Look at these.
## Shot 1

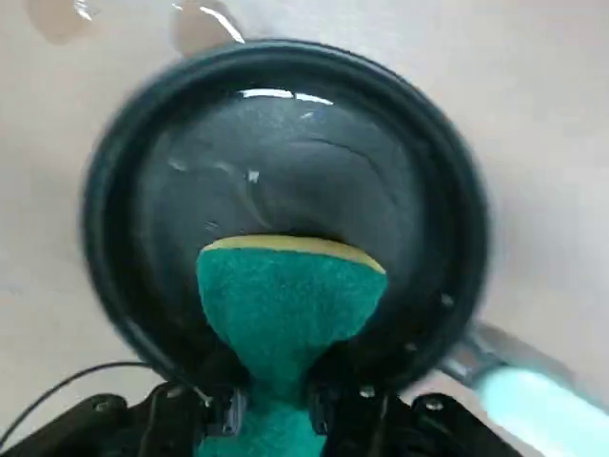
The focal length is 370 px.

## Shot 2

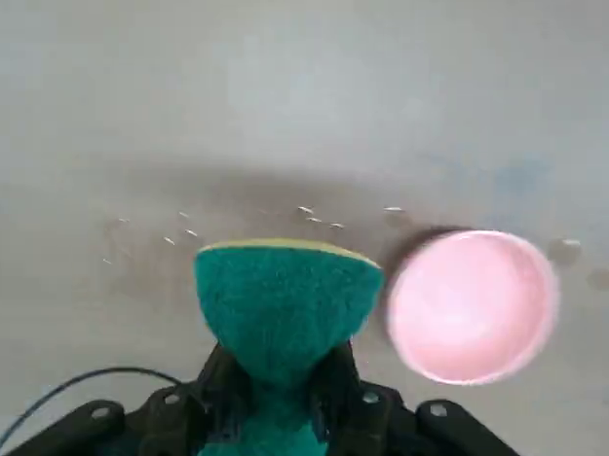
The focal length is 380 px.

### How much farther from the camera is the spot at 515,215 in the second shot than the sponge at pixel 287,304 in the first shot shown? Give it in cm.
21.7

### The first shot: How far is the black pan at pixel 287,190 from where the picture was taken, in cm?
16.3

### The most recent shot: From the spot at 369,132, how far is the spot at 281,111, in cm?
7.6

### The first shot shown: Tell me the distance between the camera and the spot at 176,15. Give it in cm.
14.5

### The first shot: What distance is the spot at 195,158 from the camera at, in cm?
16.0

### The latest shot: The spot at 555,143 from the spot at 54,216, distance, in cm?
44.7

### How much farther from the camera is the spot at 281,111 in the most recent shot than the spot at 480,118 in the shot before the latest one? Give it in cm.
17.1

